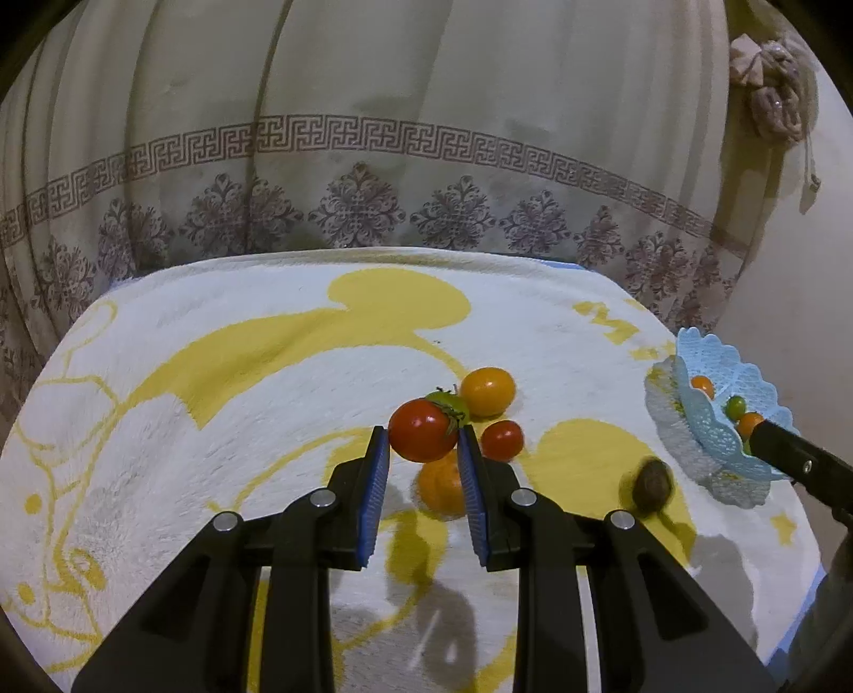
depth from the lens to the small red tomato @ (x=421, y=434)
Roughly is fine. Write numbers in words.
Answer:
twelve centimetres
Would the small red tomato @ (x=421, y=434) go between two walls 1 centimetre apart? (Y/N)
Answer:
N
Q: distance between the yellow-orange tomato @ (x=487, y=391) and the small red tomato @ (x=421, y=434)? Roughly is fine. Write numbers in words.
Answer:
twelve centimetres
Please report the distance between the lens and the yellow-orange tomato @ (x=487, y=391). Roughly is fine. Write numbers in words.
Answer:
twenty-two centimetres
